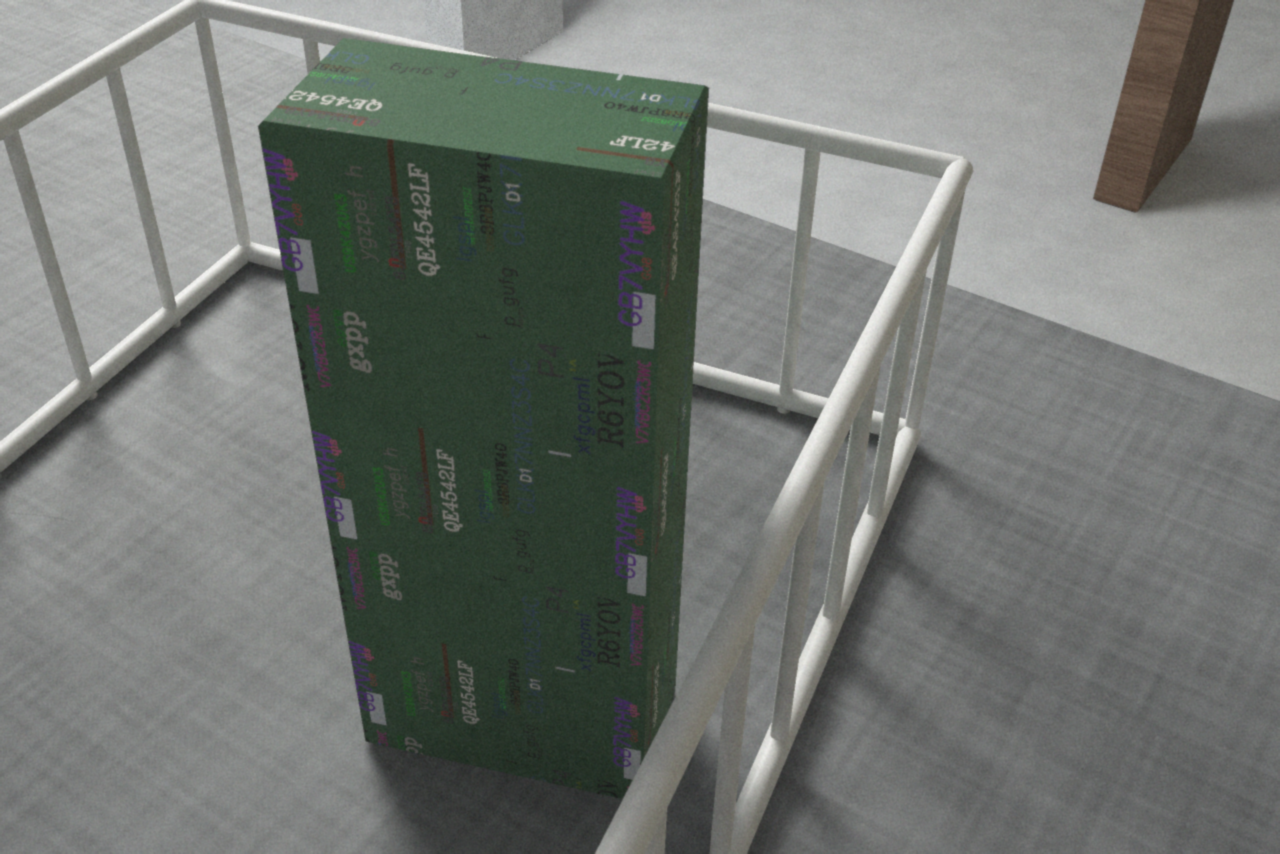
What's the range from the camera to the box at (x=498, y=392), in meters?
about 0.289 meters

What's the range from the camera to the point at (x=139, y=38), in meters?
about 0.467 meters

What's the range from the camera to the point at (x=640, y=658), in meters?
about 0.332 meters

